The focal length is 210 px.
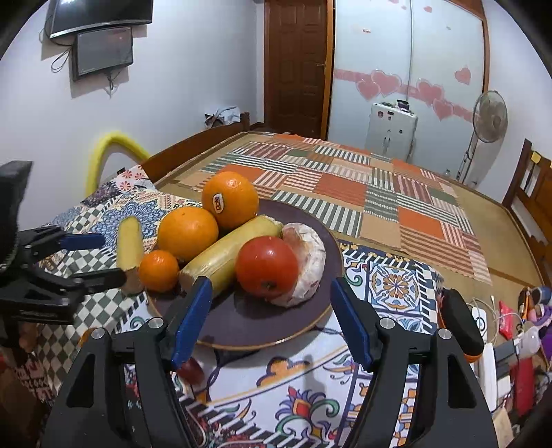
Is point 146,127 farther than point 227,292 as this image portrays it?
Yes

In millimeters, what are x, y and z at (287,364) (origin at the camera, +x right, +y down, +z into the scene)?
(14, 106, 143)

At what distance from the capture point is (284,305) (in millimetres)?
166

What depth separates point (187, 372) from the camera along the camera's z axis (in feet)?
0.39

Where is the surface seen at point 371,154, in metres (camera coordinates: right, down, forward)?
(0.571, -0.419, 1.048)

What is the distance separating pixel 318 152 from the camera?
1016 mm

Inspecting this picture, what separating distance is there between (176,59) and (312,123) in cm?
178.0

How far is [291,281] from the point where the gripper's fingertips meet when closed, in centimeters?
2.9

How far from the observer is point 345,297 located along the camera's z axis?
9.4cm

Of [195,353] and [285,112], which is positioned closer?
[195,353]

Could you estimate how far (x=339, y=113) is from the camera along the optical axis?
5.632 feet

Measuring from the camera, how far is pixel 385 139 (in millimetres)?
1350

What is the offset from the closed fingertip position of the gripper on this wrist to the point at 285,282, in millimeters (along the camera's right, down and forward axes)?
(10, 2, 22)

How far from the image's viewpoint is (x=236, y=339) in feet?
0.46

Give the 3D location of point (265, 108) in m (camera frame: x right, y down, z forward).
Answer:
(-0.058, -1.610, 2.541)

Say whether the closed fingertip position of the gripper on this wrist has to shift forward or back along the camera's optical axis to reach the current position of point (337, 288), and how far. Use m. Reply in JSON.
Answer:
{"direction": "back", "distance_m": 0.025}

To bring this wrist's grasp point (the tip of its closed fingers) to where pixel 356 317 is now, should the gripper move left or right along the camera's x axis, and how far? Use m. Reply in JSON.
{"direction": "right", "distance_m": 0.036}

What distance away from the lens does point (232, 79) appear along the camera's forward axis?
1880mm

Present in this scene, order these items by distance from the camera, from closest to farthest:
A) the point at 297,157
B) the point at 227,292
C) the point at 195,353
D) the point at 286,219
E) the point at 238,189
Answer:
the point at 195,353 < the point at 227,292 < the point at 238,189 < the point at 286,219 < the point at 297,157

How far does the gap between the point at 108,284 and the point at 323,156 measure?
1.00 metres

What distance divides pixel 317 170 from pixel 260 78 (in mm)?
2255

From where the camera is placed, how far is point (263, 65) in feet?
7.01

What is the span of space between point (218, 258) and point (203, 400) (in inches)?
4.67

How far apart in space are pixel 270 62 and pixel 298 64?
15.08 inches

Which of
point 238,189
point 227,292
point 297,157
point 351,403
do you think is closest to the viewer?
point 351,403

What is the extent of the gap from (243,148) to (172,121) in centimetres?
85.0

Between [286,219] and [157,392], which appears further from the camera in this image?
[286,219]
